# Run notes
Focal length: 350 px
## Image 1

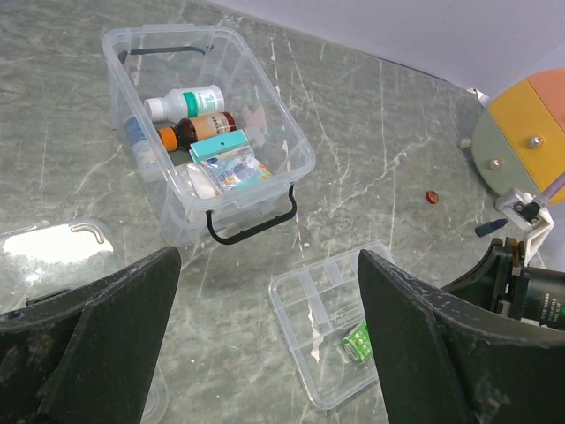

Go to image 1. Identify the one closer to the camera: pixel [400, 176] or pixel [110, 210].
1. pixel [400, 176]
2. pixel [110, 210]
2.
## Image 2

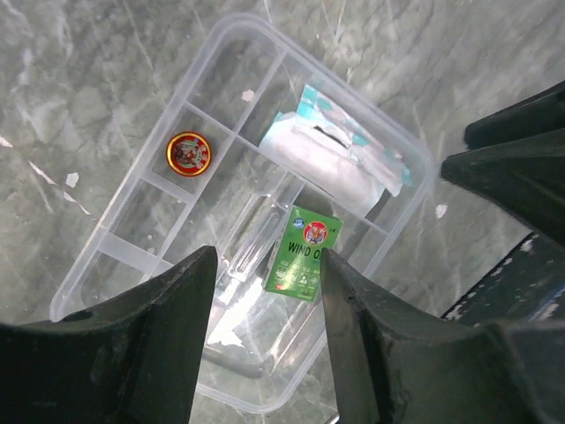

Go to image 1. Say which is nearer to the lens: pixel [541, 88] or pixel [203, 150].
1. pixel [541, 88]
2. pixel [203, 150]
2.
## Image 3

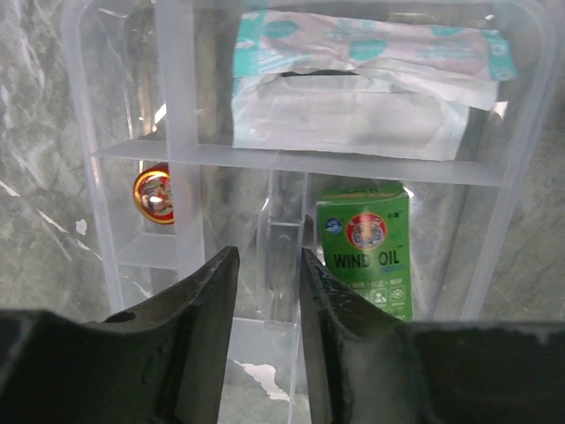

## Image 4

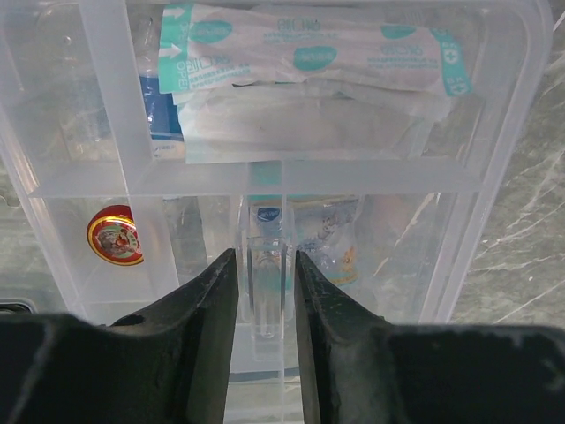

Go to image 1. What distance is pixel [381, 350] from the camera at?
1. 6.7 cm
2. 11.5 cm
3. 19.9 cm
2.
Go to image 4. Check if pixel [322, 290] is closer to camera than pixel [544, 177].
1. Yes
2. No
1.
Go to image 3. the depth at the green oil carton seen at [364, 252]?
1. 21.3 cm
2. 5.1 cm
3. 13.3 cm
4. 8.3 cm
3.
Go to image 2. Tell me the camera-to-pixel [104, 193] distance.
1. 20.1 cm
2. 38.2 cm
1.
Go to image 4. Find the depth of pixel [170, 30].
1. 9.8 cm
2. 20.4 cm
1.
